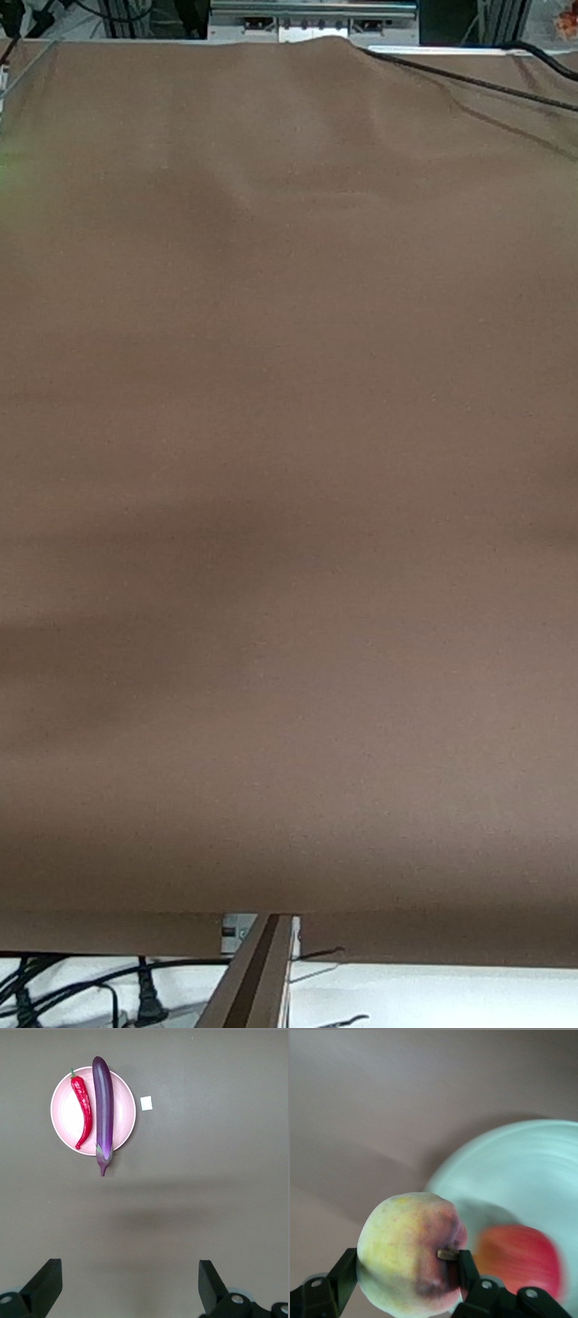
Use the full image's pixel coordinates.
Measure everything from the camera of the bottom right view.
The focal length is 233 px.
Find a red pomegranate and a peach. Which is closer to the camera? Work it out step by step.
Red pomegranate: at (519, 1261), depth ≈ 20.7 cm
Peach: at (408, 1254), depth ≈ 12.5 cm
Comparison: 12.5 < 20.7
Closer to the camera: peach
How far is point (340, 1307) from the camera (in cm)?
12.3
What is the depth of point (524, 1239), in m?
0.215
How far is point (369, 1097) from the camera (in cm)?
22.3
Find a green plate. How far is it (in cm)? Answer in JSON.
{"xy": [555, 1167], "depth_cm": 22.2}
